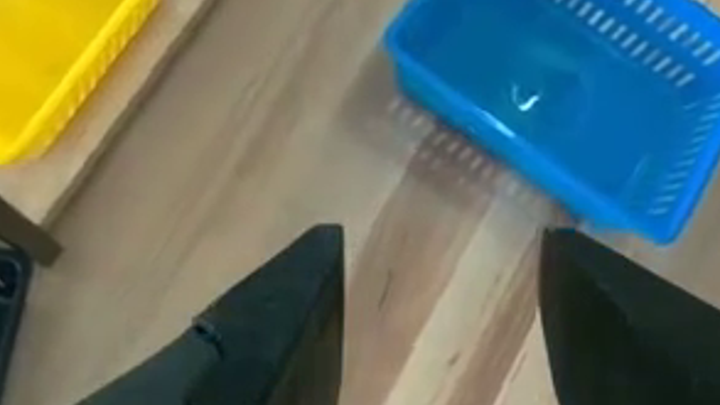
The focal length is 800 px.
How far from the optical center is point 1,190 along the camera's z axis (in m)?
0.325

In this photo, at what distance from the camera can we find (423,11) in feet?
1.187

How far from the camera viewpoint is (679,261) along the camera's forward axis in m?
0.403

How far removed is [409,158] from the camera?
396 mm

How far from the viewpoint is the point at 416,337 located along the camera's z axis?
14.93 inches

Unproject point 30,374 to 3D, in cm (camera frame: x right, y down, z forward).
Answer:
(-14.3, 7.4, 35.7)

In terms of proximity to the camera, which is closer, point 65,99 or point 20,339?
point 65,99

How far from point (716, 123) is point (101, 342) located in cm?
29.9

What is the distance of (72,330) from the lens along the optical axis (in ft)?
1.188

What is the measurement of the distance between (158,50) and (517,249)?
0.194 metres

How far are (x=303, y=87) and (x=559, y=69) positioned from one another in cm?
13.6

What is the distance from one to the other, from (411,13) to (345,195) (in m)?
0.095

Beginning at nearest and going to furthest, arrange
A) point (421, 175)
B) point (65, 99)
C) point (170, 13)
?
point (65, 99), point (170, 13), point (421, 175)

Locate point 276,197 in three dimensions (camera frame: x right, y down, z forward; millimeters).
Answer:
(-40, -3, 384)

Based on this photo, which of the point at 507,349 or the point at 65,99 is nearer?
the point at 65,99

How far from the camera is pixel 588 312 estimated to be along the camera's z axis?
0.088 meters

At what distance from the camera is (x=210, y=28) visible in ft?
1.301

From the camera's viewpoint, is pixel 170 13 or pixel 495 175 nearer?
pixel 170 13

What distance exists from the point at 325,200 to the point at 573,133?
0.438 feet

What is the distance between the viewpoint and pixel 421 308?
382 millimetres

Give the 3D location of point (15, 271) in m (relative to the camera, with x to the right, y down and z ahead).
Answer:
(-0.138, 0.027, 0.327)

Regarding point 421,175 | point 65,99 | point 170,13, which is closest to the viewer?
point 65,99

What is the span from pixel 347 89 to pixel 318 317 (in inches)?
12.84
